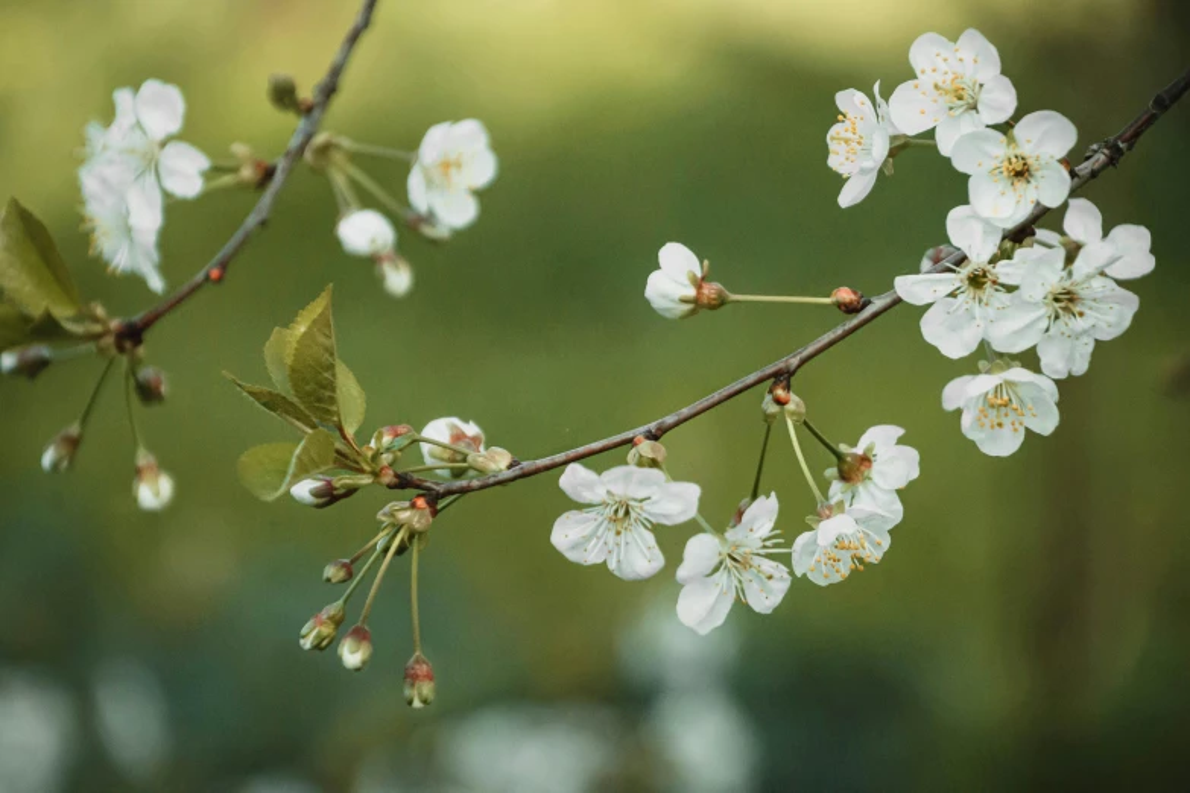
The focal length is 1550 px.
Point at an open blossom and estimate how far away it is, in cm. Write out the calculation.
Location: (1063, 309)
Edge pixels: (991, 330), (1133, 293)
Apparent span = sqrt((1133 - 991)^2 + (330 - 293)^2) = 147 px
True span: about 2.6 cm
Depth = focal length * true span / apparent span = 1550 * 2.6 / 147 = 27.4 cm
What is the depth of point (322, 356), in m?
0.259
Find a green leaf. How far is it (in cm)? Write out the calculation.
Location: (316, 362)
Edge pixels: (312, 303), (319, 421)
Apparent span = sqrt((319 - 312)^2 + (421 - 303)^2) = 118 px
True span: about 2.0 cm
Depth = focal length * true span / apparent span = 1550 * 2.0 / 118 = 26.3 cm
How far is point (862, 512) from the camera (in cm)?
28.6
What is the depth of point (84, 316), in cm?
33.3
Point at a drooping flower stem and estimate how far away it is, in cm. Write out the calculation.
Location: (382, 573)
Edge pixels: (359, 623), (403, 526)
Apparent span = sqrt((403 - 359)^2 + (623 - 526)^2) = 107 px
True span: about 1.9 cm
Depth = focal length * true span / apparent span = 1550 * 1.9 / 107 = 27.5 cm
